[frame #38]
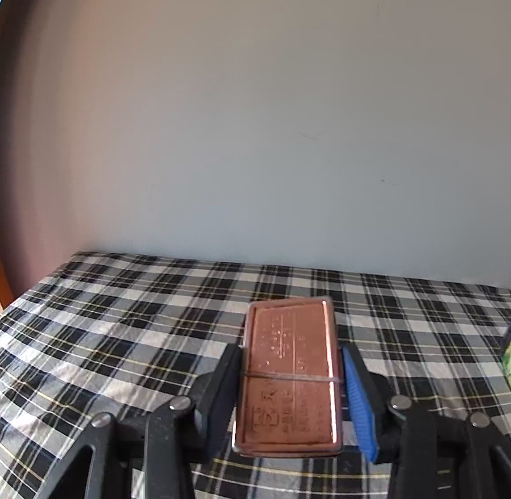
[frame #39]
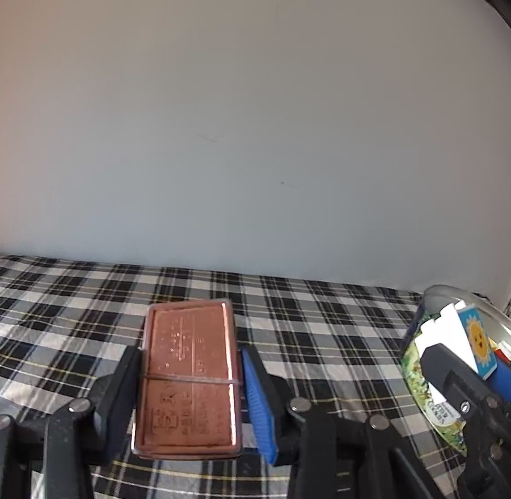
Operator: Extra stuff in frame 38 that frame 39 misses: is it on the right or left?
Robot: left
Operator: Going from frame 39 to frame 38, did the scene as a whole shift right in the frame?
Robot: yes
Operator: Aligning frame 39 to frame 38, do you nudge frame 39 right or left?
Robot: right
